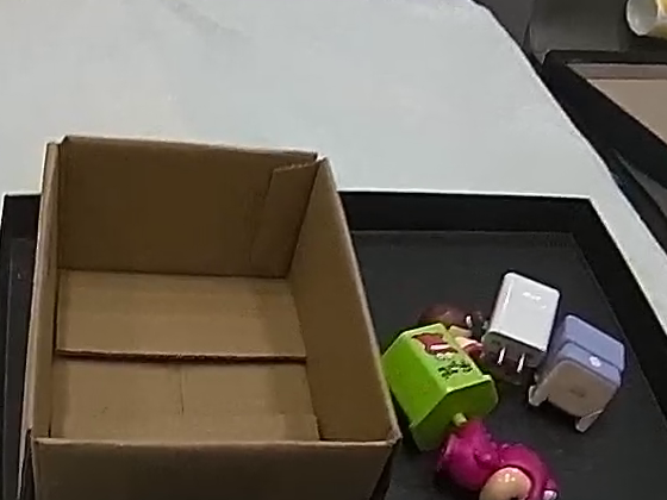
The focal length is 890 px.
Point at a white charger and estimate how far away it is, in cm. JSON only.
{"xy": [524, 308], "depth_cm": 51.2}
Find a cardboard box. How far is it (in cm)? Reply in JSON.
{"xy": [207, 400], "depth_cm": 48.4}
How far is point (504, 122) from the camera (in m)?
0.753
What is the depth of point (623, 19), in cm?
98.5
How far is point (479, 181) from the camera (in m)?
0.682
